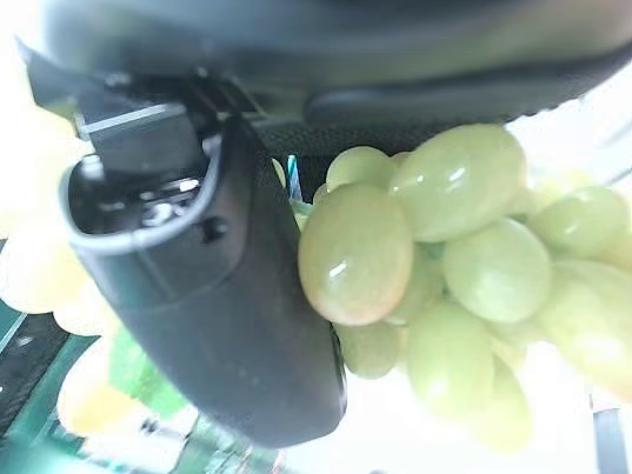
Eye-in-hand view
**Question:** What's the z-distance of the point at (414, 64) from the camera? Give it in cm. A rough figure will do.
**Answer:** Around 5 cm

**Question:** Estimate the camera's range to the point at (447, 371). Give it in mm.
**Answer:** Around 70 mm

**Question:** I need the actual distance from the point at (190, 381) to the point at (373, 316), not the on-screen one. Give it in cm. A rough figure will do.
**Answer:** Around 4 cm

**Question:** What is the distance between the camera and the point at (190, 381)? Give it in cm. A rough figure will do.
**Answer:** Around 7 cm

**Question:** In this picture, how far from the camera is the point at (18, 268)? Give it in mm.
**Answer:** Around 85 mm

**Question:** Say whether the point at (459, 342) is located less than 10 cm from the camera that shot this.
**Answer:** Yes

